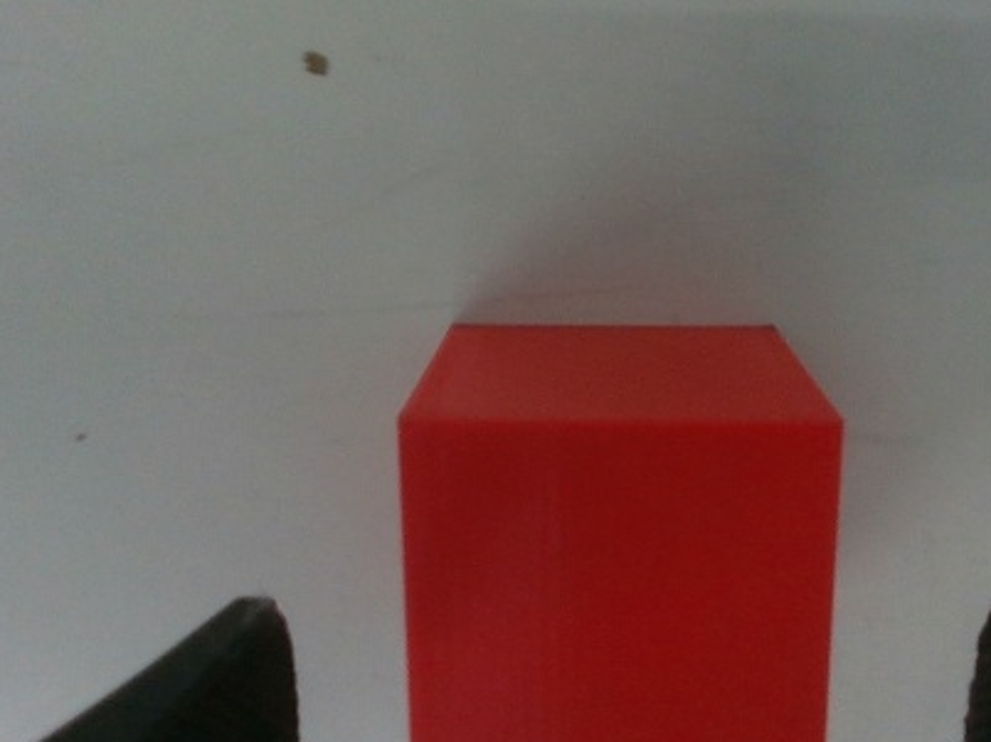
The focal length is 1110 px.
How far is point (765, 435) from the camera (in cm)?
12.2
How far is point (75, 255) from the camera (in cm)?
16.5
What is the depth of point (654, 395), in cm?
13.2
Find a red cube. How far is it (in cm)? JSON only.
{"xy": [624, 449], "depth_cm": 12.2}
